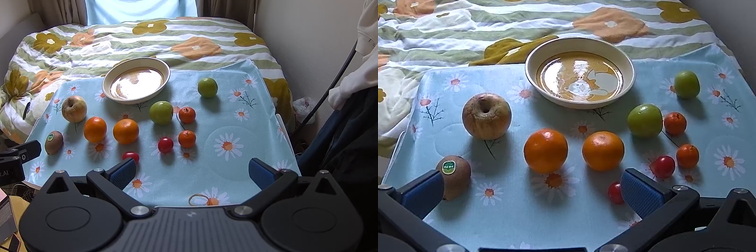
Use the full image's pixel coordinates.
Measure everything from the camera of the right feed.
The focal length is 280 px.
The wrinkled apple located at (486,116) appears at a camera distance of 38.6 centimetres.
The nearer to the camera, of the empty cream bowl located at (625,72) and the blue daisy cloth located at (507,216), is the blue daisy cloth.
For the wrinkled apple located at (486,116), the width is 7.2 centimetres.
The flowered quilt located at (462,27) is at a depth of 105.3 centimetres.
